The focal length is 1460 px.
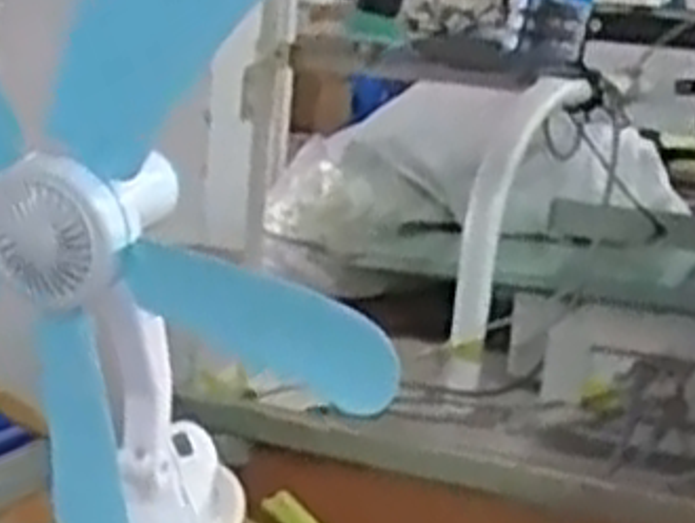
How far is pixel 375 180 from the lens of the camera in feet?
5.967

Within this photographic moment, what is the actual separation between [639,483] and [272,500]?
289 mm

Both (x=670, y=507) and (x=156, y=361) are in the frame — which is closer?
(x=156, y=361)

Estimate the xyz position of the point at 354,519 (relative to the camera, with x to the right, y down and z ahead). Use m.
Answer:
(0.006, 0.218, 1.230)

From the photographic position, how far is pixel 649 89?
1.722 meters

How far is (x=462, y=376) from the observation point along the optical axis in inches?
55.12

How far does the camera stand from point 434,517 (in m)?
1.214

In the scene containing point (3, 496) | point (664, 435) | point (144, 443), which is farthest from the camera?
point (664, 435)

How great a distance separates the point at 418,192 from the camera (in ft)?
5.873

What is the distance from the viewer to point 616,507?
1163mm

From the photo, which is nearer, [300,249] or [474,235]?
[474,235]

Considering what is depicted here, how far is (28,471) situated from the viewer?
41.05 inches

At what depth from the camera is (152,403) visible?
889mm

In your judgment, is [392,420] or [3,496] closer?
[3,496]

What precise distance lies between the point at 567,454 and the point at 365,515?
0.644 feet

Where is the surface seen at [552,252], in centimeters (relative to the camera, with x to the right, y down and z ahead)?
(24.2, -1.1, 174.8)

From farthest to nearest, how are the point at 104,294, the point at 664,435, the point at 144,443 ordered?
the point at 664,435 > the point at 144,443 > the point at 104,294

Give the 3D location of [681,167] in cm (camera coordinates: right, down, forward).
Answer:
(54.8, -15.4, 245.4)

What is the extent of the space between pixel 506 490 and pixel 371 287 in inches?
22.06

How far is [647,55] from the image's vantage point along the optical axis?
1.706 m

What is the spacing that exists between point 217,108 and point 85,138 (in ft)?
5.681

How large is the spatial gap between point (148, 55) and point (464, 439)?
58.9 cm

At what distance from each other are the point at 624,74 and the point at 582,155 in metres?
0.101
